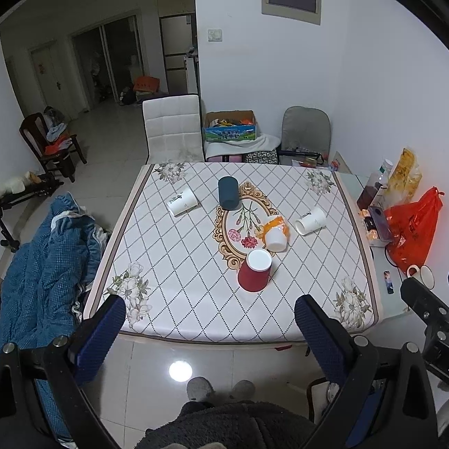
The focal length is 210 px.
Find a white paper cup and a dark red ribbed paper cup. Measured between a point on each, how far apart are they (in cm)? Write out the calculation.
White paper cup: at (183, 201), depth: about 68.5 cm
Dark red ribbed paper cup: at (254, 273), depth: about 48.4 cm
Offset in the image plane: about 27.6 cm
Depth offset = 68.5 - 48.4 = 20.1 cm
Distance = sqrt(offset in the image plane^2 + depth offset^2) = sqrt(27.6^2 + 20.1^2) = 34.1 cm
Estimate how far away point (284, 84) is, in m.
1.141
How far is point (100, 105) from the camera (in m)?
3.854
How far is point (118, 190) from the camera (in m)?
1.919
